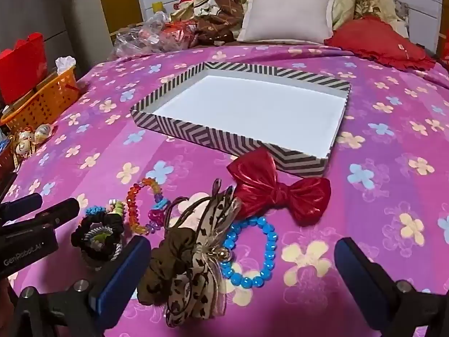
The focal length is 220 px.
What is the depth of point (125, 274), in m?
0.08
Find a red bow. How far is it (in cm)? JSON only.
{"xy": [279, 191], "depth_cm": 20.9}
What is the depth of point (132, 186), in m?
0.26
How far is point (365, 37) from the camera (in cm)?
55.8
